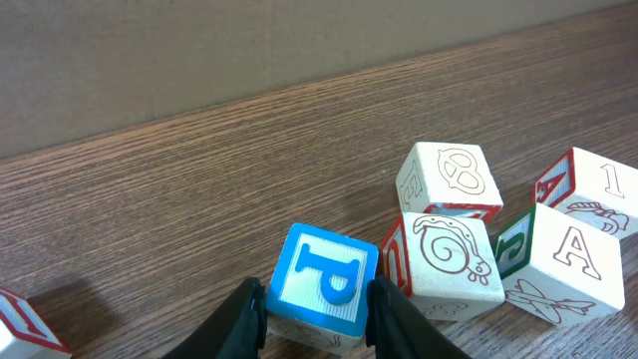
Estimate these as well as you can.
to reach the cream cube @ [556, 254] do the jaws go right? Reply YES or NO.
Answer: YES
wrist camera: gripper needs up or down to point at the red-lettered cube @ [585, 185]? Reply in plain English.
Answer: Go up.
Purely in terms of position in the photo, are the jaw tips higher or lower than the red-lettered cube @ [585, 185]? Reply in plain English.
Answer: The jaw tips are lower in the photo.
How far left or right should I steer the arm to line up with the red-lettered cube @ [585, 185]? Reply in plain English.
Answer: Something like 11.3 cm right.
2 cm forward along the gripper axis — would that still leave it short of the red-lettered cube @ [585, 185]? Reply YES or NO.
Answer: YES
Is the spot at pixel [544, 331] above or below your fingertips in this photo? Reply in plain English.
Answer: The spot at pixel [544, 331] appears below the fingertips in the photo.
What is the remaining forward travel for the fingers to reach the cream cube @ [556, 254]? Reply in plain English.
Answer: Roughly 1.9 cm.
